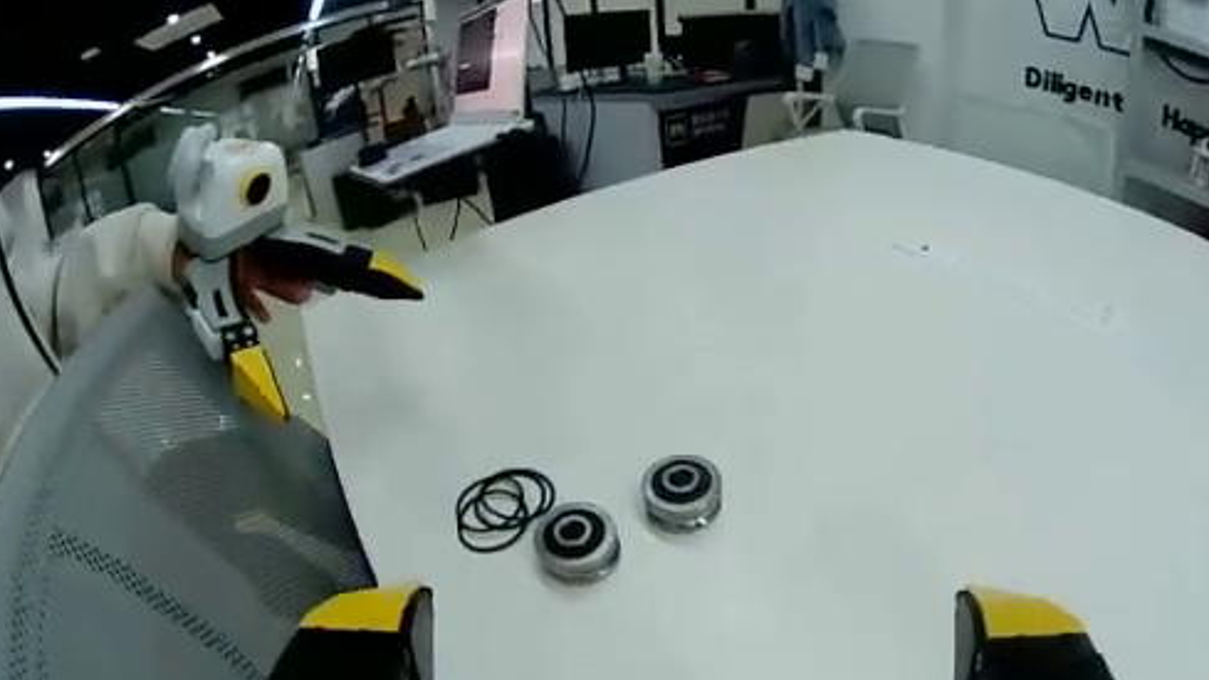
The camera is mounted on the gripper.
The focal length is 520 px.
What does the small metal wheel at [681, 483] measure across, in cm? 3.9 centimetres
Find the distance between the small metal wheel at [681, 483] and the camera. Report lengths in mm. 264 millimetres
